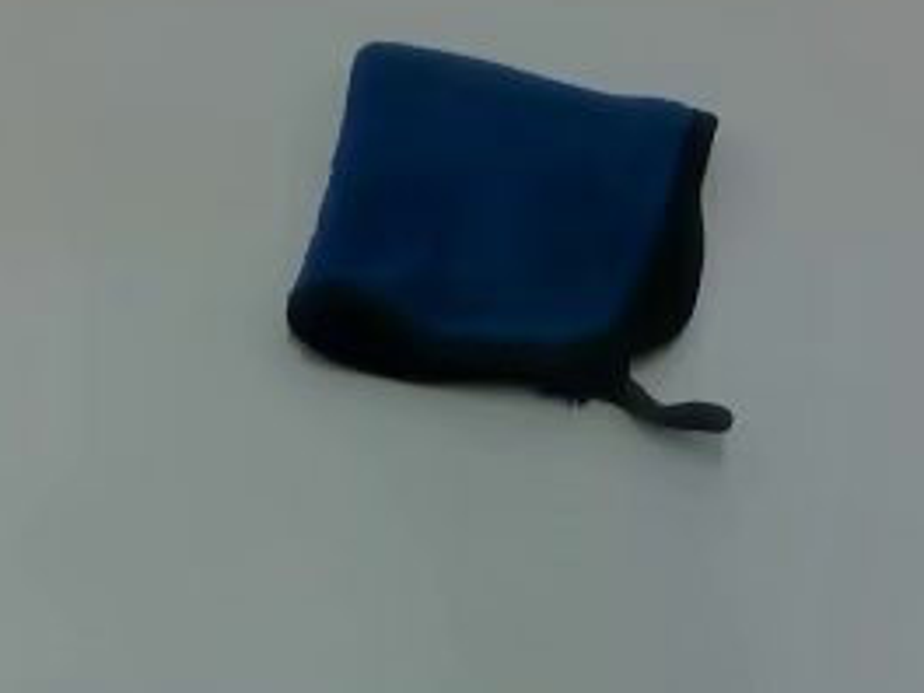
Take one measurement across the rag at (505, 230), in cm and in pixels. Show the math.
True size ~ 11.1 cm
Opposite edges: (324, 197), (703, 268)
Size in the image = sqrt((703 - 324)**2 + (268 - 197)**2) = 386 px
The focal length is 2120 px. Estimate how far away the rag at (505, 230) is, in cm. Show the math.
Distance from the camera = focal length * true size / size in the image = 2120 * 11.1 / 386 = 61.0 cm
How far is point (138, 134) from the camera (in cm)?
64.3
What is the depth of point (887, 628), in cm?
55.4
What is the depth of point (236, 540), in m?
0.565
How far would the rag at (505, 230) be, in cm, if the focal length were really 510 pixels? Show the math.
Distance from the camera = focal length * true size / size in the image = 510 * 11.1 / 386 = 14.7 cm
